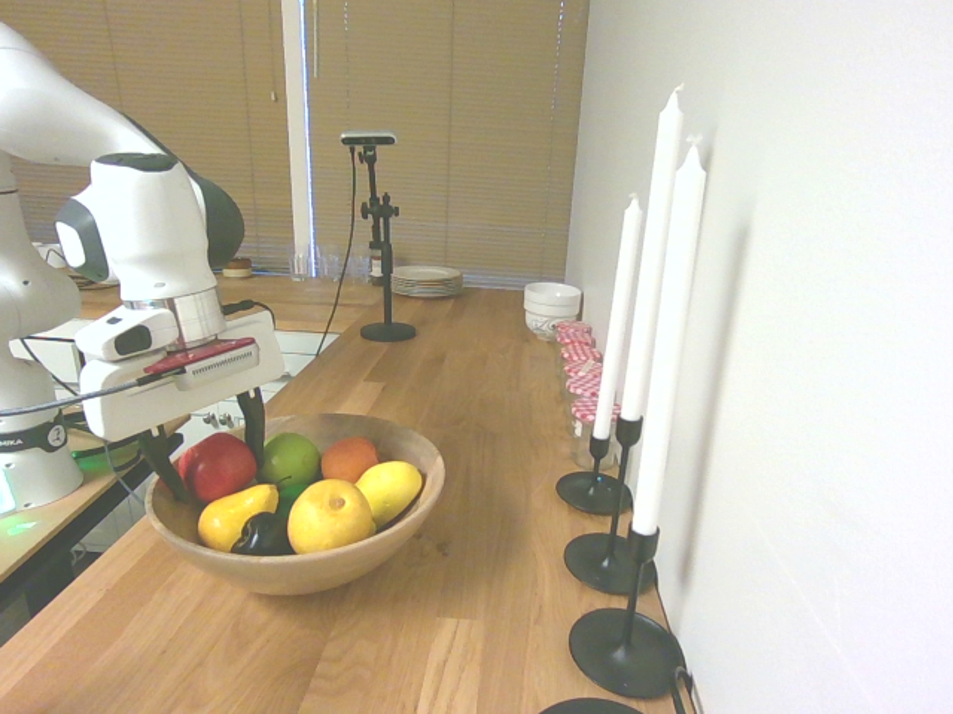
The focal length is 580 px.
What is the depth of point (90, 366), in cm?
53.4
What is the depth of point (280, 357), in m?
0.67
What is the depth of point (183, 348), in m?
0.57
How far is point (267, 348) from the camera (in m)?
0.66
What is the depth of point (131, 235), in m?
0.52
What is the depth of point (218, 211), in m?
0.65
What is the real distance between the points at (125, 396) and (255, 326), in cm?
14.5
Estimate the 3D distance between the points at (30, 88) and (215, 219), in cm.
24.5
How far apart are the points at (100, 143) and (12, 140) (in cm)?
8.5
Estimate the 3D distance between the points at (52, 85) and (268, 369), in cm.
40.1
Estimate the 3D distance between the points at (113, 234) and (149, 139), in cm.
23.7
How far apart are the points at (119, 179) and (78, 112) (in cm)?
24.2
